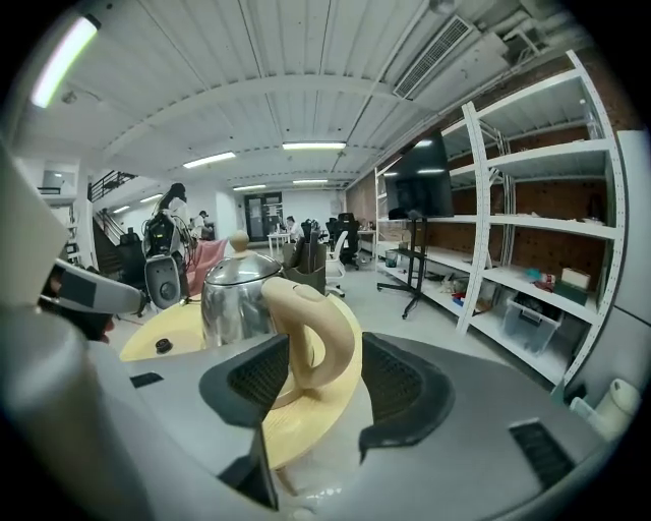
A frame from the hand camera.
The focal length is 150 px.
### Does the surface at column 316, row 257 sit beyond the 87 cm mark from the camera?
no

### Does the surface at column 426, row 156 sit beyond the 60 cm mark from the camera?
yes

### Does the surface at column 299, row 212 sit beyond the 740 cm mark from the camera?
no

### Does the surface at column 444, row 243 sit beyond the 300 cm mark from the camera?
no

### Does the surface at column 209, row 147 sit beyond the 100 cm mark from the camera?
yes

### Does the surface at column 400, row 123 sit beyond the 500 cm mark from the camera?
no

